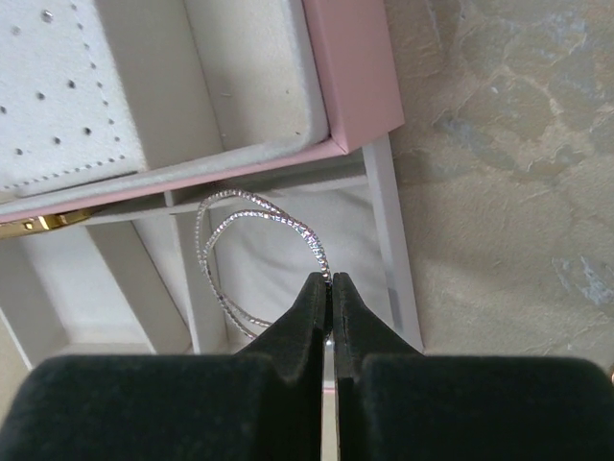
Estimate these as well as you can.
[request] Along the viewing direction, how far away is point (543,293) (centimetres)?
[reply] Around 15.5 cm.
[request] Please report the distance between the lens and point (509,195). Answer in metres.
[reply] Around 0.149 m.
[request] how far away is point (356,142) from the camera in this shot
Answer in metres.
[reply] Around 0.091 m.
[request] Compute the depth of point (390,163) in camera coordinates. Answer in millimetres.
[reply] Around 148 mm.
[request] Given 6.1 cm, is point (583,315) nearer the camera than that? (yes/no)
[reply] No.
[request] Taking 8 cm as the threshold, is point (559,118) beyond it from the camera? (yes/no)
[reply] Yes.
